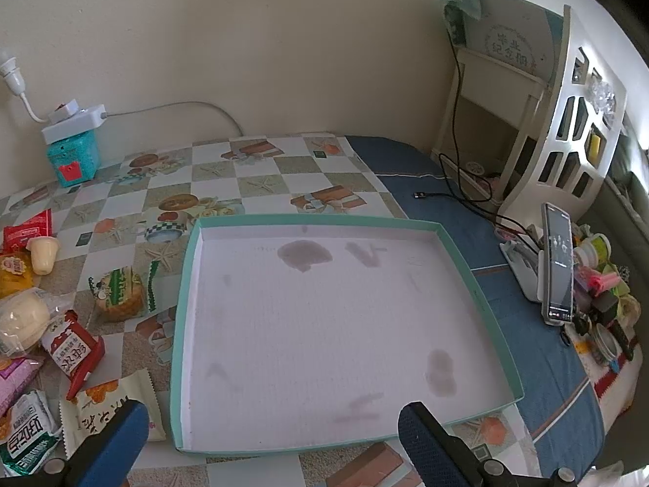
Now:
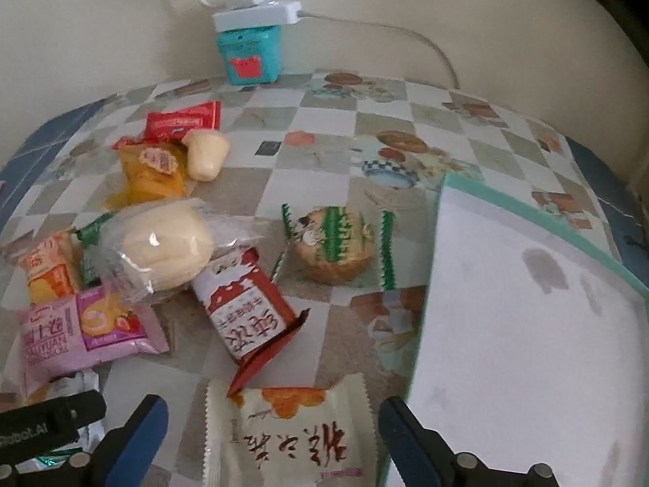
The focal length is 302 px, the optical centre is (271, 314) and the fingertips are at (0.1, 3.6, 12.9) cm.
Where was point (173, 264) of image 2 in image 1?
[27, 329]
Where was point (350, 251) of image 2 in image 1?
[125, 294]
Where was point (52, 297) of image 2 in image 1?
out of view
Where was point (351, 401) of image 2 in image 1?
[140, 385]
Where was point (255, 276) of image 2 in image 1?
[73, 326]
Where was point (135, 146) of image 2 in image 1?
out of view
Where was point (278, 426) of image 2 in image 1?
[97, 408]
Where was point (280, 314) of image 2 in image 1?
[86, 343]
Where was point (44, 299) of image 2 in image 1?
out of view
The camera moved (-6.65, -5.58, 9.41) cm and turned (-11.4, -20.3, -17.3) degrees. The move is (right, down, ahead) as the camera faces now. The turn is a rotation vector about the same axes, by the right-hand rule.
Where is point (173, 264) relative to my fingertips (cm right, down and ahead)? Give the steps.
Same point in image 1: (27, 329)
Lens distortion: too large to triangulate
Depth by eye ≈ 15.4 cm
Right of the camera ≈ -5.2 cm
Down from the camera ≈ -2.7 cm
Offset = (right, down, depth) − fingertips = (-5.2, -2.7, 15.4) − (0.1, 3.6, 12.9) = (-5.3, -6.3, 2.5) cm
Between the fingers? no
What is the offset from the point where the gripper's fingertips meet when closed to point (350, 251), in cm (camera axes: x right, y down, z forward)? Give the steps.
Same point in image 1: (125, 294)
Lens distortion: too large to triangulate
Depth by eye ≈ 16.7 cm
Right of the camera ≈ 4.6 cm
Down from the camera ≈ -3.6 cm
Offset = (right, down, depth) − fingertips = (4.6, -3.6, 16.7) − (0.1, 3.6, 12.9) = (4.5, -7.2, 3.8) cm
Between the fingers? no
